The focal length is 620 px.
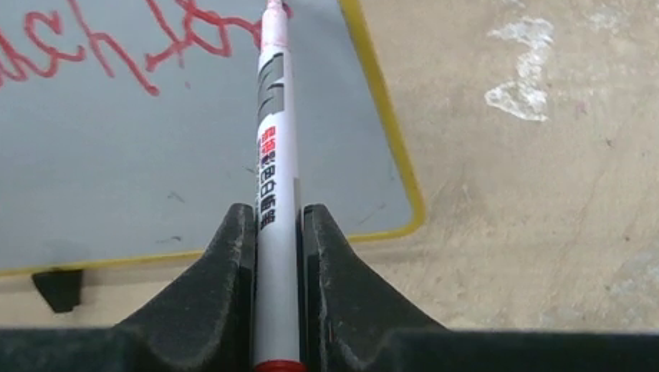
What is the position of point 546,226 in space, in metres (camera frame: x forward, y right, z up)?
(0.314, 0.106, -0.020)

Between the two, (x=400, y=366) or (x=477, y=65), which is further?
(x=477, y=65)

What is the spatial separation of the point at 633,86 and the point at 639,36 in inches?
1.08

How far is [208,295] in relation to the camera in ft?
0.31

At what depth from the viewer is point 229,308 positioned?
9.1 cm

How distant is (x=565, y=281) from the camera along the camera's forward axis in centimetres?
30.7

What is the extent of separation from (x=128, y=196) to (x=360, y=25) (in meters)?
0.15

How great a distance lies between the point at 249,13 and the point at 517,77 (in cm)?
18.2

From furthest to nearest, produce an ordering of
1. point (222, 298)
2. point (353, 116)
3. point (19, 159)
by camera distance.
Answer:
point (19, 159) > point (353, 116) > point (222, 298)

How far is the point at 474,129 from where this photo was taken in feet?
1.10

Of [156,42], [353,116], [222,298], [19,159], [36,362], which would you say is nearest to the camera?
[36,362]

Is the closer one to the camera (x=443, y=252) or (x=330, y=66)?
(x=330, y=66)

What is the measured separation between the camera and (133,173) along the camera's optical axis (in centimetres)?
28.0

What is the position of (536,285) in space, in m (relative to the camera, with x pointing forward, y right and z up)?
(0.310, 0.099, -0.048)

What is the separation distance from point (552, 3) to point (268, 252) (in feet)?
0.90

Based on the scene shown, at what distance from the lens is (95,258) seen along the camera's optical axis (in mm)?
349

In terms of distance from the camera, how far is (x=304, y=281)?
0.398 ft

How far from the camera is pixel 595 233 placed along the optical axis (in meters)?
0.31

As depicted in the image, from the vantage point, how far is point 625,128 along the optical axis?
0.31 meters

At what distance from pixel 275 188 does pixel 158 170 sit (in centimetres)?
15.2

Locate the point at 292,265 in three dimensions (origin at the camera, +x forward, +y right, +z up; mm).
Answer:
(123, -7, -16)

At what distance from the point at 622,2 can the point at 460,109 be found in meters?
0.10
